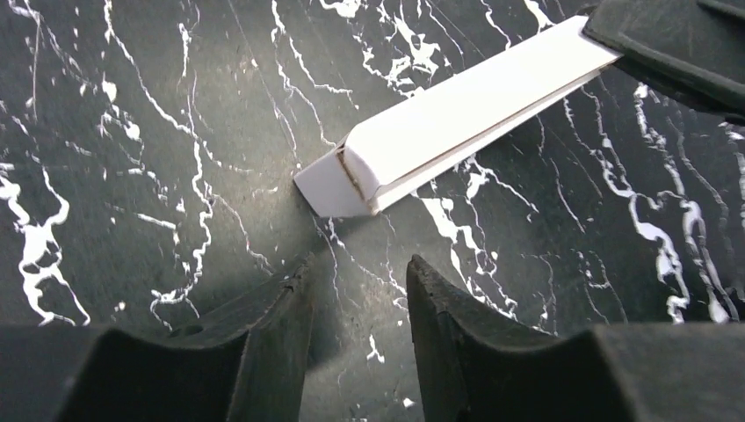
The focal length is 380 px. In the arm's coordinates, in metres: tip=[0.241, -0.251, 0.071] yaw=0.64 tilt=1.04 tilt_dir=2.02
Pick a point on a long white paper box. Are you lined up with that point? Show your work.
Long white paper box: pixel (417, 138)
Where the gripper would land if it went straight down: (330, 261)
Error right in the picture ≈ 0.007 m
Error up in the picture ≈ 0.037 m
Picture right, in the arm's axes = (cos(yaw), sin(yaw)) = (cos(0.64), sin(0.64)) = (0.802, 0.597)
Picture up, in the arm's axes = (-sin(yaw), cos(yaw)) = (-0.597, 0.802)
Move = error right * picture right + error up * picture up = 0.007 * (0.802, 0.597) + 0.037 * (-0.597, 0.802) = (-0.016, 0.034) m
New position = tip + move = (0.241, -0.251) + (-0.016, 0.034) = (0.225, -0.217) m
Distance to move = sqrt((-0.016)^2 + 0.034^2) = 0.038 m
Lined up (within 0.02 m)? 0.038 >= 0.02, so no
